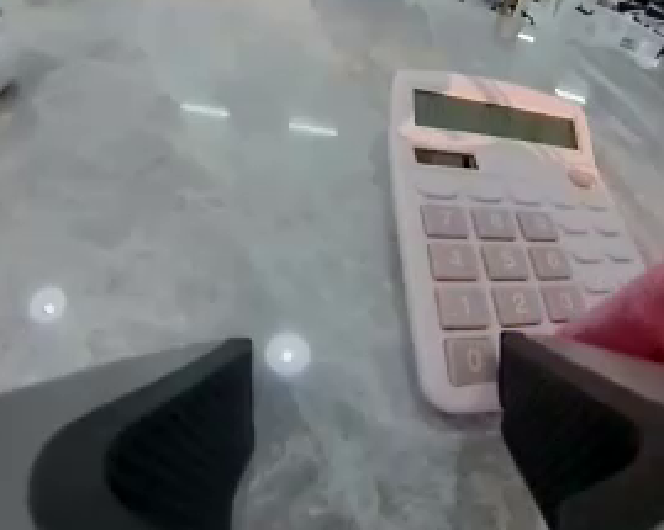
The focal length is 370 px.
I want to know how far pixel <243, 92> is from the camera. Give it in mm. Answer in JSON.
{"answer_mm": 203}
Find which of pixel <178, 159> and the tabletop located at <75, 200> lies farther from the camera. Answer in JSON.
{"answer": "pixel <178, 159>"}
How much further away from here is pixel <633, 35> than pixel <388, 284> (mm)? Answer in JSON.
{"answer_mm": 1419}
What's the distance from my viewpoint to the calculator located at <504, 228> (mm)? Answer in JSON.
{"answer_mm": 136}
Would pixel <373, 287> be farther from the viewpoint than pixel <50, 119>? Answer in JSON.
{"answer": false}
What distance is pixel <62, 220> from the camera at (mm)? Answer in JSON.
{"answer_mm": 134}
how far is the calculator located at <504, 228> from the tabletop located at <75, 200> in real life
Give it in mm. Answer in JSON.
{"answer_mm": 173}
